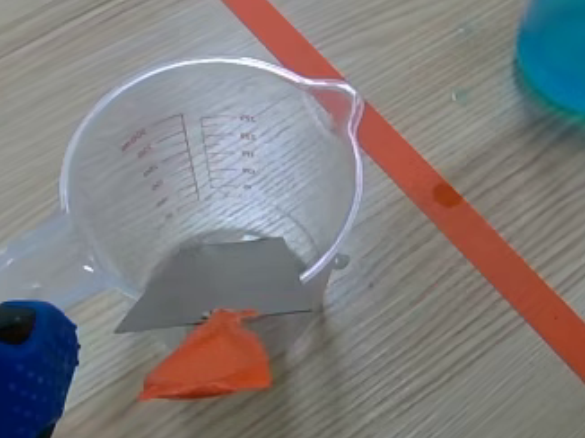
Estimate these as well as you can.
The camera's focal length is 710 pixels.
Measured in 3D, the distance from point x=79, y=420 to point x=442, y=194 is 0.18 m.
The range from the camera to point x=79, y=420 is 0.26 m.
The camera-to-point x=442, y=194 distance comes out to 0.32 m.
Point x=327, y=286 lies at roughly 0.30 m from the camera.
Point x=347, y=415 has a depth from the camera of 0.27 m.
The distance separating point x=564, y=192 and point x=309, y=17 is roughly 0.16 m.
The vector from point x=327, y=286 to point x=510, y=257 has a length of 0.08 m.
